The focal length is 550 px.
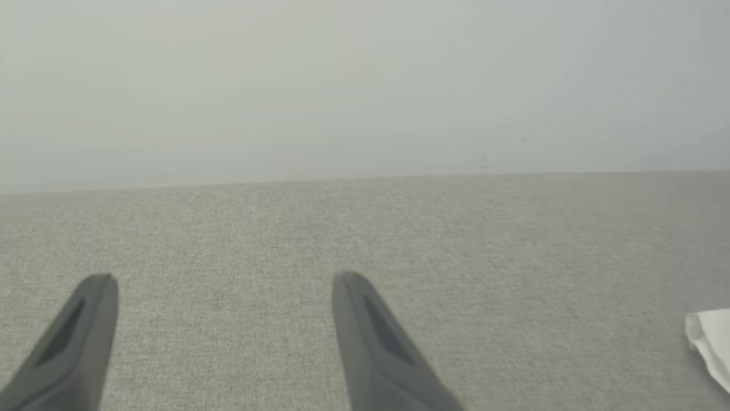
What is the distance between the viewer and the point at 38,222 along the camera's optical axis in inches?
14.07

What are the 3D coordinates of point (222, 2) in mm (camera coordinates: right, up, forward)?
(-137, 195, 522)

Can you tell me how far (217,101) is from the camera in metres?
0.56

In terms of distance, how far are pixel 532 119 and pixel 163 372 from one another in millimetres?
518

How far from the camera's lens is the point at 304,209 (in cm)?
39.2

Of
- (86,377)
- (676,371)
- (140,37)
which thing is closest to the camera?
(86,377)

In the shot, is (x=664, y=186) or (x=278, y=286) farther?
(x=664, y=186)

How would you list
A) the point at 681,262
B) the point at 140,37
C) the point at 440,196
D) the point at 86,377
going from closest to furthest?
the point at 86,377 < the point at 681,262 < the point at 440,196 < the point at 140,37

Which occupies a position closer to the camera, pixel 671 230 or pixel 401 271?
pixel 401 271

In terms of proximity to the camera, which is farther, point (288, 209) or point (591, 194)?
point (591, 194)

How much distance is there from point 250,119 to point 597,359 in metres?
0.42

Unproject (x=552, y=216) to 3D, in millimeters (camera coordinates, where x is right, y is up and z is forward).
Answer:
(121, -9, 397)

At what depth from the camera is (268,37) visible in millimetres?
547

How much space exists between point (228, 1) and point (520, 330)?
0.41 meters

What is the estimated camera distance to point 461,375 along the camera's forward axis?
251 mm

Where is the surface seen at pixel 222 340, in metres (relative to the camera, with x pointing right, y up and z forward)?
(-0.069, -0.066, 0.256)

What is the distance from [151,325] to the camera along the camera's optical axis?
260 mm

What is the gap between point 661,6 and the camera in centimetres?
61.6

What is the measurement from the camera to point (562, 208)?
41.2cm

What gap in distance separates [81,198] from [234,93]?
8.55 inches

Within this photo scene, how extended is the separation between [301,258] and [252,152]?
0.30m

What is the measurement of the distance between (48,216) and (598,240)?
0.37m

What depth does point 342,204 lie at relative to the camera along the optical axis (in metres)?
0.40
